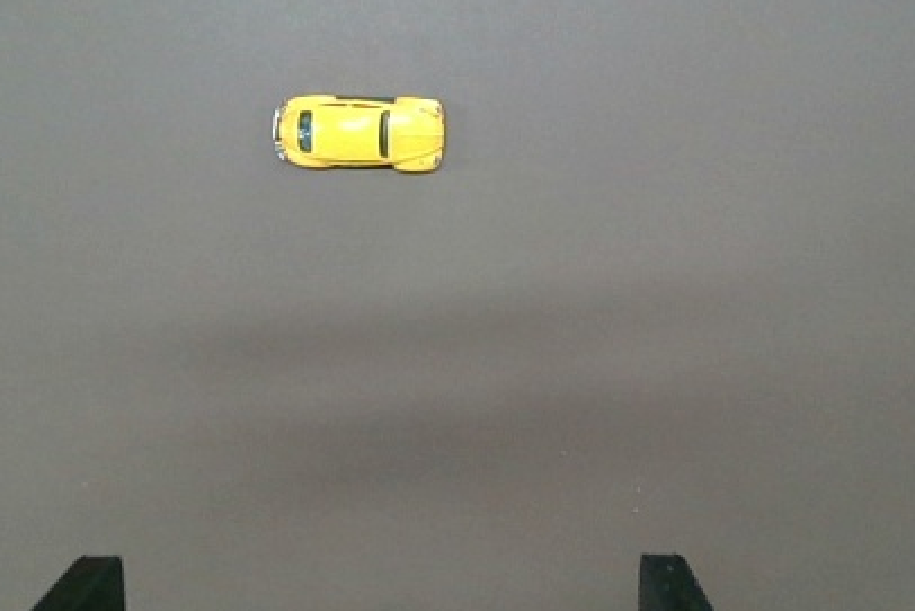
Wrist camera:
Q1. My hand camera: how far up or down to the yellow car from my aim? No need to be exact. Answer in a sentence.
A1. Relative to where the jaws point in the wrist view, the yellow car is 0.10 metres up.

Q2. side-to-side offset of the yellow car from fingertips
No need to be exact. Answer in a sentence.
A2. The side offset from the fingertips to the yellow car works out to 0.07 metres to the left.

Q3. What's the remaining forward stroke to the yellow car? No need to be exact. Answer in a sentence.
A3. The axial distance from the jaws to the yellow car is 0.40 metres.

